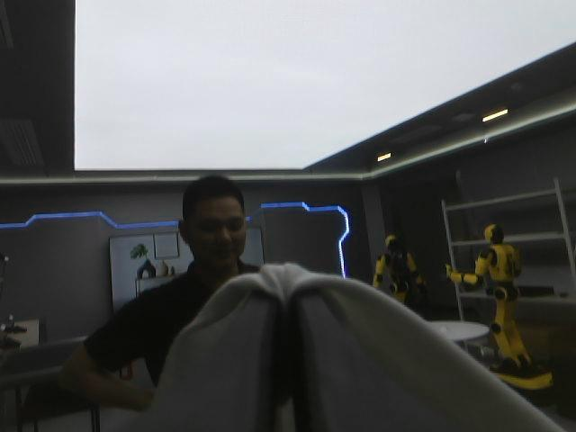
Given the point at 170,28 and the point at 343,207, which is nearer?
the point at 170,28

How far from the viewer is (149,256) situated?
19.674ft

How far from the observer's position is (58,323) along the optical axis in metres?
5.299

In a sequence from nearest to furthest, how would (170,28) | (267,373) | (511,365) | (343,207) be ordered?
(267,373)
(170,28)
(511,365)
(343,207)

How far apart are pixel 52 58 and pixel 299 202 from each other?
4.555 meters

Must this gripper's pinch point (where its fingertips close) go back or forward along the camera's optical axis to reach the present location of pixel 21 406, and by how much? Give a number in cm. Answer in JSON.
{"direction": "forward", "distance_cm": 237.5}

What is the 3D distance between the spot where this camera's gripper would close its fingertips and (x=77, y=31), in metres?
2.690

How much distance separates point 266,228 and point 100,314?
246.1cm

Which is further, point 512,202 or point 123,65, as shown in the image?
point 512,202

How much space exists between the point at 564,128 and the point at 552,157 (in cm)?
31.9

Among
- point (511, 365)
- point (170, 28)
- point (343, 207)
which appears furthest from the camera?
point (343, 207)

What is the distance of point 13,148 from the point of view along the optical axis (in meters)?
4.274

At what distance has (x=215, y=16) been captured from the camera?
7.752 feet

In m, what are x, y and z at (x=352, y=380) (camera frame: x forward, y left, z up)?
(0.072, -0.011, -0.030)

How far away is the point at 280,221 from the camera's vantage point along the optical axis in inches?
262.41

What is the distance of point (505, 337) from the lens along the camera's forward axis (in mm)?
3746

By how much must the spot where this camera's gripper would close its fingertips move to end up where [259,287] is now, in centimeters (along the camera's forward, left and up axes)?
(-1.3, 0.8, 0.9)

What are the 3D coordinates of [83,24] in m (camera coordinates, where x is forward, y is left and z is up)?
(2.338, 1.046, 0.881)

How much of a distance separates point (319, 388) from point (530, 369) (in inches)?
167.67

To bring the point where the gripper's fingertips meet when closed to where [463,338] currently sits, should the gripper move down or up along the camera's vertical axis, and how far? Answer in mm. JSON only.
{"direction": "down", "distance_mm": 1024}

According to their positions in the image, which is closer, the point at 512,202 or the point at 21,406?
the point at 21,406

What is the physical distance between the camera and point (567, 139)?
4.557 meters

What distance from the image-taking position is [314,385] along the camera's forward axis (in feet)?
0.231

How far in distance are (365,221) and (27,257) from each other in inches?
187.51

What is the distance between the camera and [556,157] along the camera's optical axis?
464.8 cm

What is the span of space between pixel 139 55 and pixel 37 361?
6.365 ft

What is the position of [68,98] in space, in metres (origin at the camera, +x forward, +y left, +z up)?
(3.251, 1.561, 0.691)
